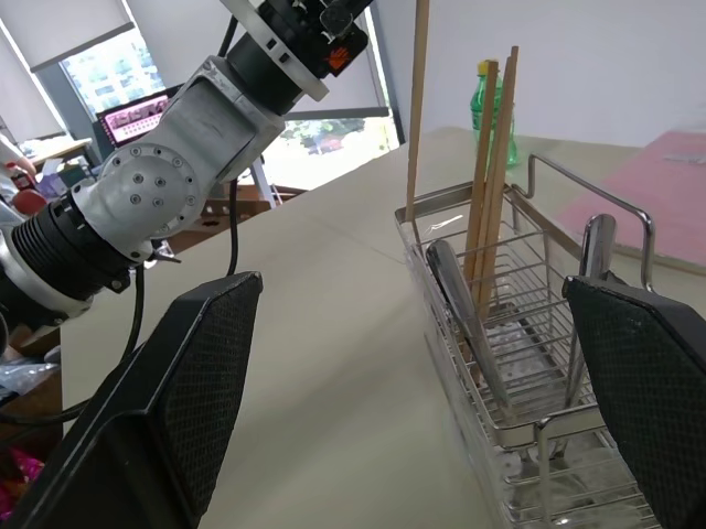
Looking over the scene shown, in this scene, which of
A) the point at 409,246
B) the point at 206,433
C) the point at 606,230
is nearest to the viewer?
the point at 206,433

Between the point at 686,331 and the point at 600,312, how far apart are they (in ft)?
0.07

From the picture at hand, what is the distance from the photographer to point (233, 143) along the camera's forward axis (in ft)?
0.80

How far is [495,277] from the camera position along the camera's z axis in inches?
12.31

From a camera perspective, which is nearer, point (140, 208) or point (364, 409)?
point (140, 208)

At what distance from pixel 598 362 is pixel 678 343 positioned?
0.02 meters

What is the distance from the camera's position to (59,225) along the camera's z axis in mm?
234

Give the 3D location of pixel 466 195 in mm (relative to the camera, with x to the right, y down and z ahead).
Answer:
(86, -50, 319)

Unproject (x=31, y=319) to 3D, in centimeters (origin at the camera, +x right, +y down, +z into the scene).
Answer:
(-17.7, 3.1, 24.1)

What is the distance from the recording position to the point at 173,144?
23.8cm

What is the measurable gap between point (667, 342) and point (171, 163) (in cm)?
23.5

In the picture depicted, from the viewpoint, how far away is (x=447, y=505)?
0.27 meters

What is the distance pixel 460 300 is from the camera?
201 millimetres

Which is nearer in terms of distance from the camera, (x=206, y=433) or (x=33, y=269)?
(x=206, y=433)

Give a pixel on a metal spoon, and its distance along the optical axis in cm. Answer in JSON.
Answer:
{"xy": [463, 321], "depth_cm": 20.4}

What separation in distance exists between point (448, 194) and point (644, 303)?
0.25m

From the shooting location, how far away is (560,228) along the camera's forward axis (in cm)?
24.1

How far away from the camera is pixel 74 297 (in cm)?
24.7
